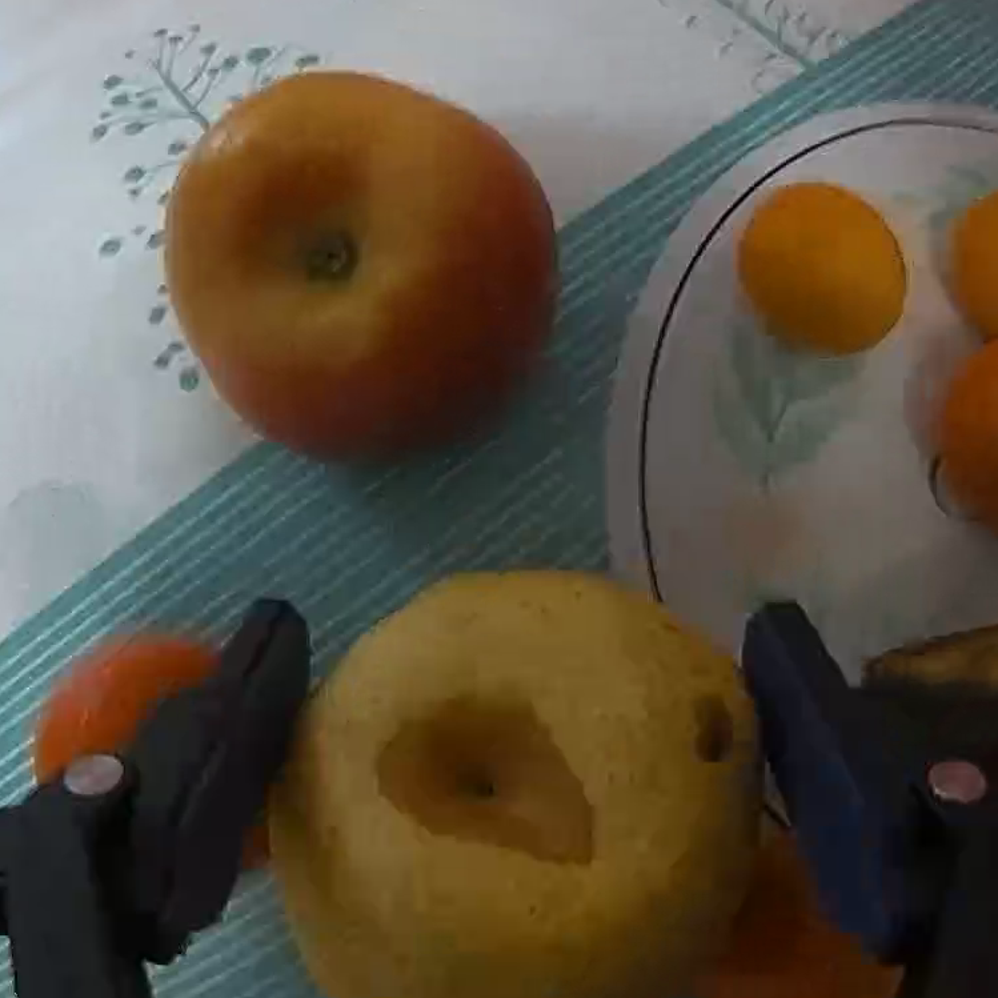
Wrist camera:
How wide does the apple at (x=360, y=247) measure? 6.2 cm.
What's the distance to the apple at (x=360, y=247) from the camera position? 11.7 cm.
